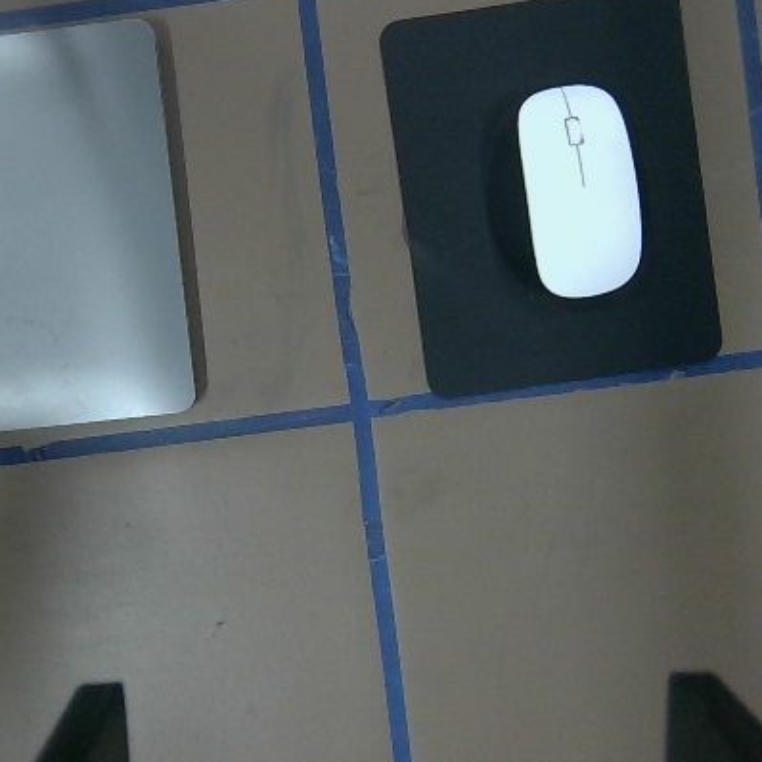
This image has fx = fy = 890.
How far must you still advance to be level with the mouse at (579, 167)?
About 0.325 m.
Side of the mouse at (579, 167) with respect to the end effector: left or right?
Right!
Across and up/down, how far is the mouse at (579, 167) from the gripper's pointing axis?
0.120 m to the right, 0.133 m up.
